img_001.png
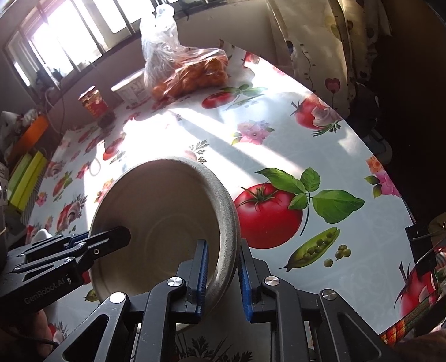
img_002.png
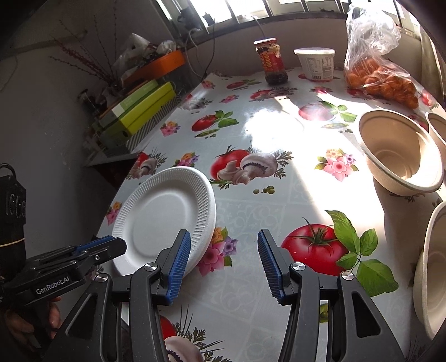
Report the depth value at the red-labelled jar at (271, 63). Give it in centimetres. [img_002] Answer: 34.5
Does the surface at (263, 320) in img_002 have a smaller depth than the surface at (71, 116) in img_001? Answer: Yes.
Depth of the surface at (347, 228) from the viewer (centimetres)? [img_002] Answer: 13.0
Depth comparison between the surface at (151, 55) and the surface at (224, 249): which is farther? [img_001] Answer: surface at (151, 55)
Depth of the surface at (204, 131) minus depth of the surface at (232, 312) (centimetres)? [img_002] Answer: 22.7
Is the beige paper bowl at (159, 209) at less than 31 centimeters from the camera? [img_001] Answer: Yes.
